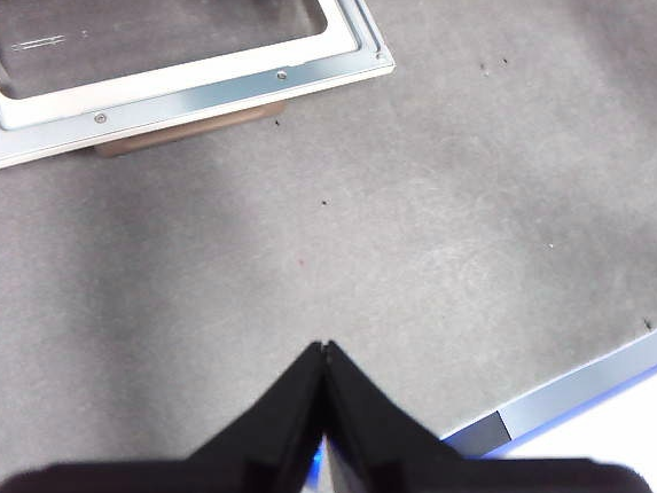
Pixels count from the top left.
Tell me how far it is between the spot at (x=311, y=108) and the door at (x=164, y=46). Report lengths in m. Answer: About 0.119 m.
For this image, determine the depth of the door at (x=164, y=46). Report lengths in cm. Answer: About 39.5 cm.
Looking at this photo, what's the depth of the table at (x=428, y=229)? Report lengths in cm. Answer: About 39.7 cm.
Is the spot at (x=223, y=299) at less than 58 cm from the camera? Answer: Yes.
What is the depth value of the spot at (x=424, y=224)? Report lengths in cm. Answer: About 39.7 cm.
